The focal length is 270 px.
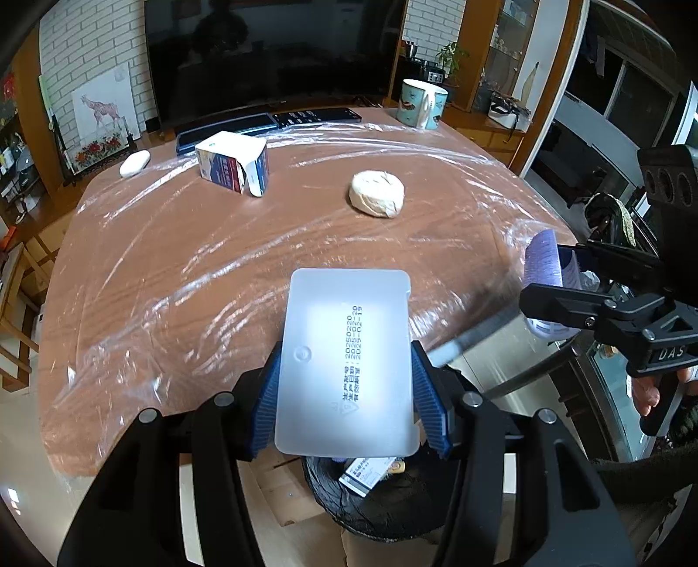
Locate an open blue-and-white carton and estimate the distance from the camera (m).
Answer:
(234, 164), 0.229 m

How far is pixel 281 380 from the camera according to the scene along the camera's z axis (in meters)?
0.093

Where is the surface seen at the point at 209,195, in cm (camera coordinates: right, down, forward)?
(-14.9, -9.7, 25.2)

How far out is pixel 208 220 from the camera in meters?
0.230

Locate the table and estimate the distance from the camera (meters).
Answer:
[175,271], 0.194 meters

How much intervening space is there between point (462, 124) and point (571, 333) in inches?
71.10

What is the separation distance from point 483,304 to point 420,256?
70mm

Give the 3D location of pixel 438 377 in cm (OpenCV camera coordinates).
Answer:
(3.3, 3.3, 8.7)

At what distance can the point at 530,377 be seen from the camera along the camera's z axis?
64.1 centimetres

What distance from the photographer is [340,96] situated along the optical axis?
1160 millimetres

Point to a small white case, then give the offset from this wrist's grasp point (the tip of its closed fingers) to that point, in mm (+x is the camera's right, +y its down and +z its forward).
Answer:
(135,164), offset (-311, -213, 141)

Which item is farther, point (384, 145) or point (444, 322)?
point (384, 145)

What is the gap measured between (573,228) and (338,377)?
9.179 feet

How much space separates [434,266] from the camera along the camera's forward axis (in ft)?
0.739

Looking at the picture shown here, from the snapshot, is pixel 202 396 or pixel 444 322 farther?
pixel 444 322

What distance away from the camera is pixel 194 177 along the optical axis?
270mm

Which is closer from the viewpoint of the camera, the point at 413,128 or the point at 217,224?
the point at 217,224

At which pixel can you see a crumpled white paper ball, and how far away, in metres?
(378, 194), 0.236 metres

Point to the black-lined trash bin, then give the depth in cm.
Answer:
(375, 502), 29.7 cm

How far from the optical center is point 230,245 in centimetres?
21.5

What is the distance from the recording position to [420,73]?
1.146m

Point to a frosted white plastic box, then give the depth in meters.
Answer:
(347,362), 0.098 meters

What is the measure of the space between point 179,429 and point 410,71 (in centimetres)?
178.4
